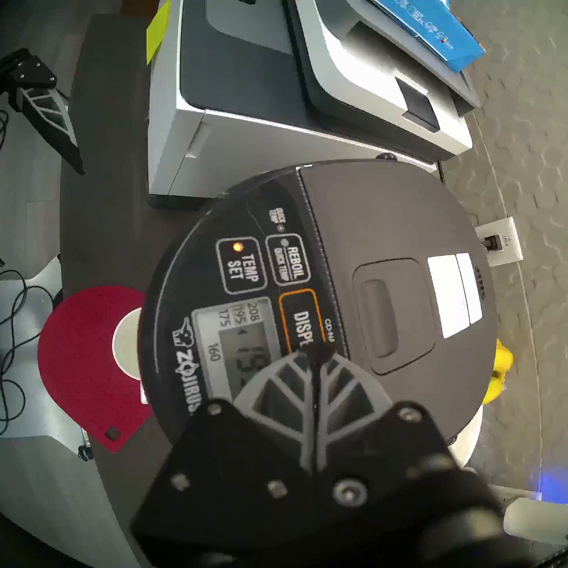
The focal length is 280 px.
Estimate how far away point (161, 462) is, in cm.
34.0
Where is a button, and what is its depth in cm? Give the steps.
Pixel: (240, 257)
Opposite edges: (236, 237), (246, 292)
Size in the image = √((246 − 236)² + (292 − 237)²) = 56 px
Real size ≈ 2.2 cm
Distance from the camera = focal length × real size ÷ size in the image = 280 × 2.2 ÷ 56 = 11.0 cm
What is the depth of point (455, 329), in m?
0.18
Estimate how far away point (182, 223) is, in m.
0.42
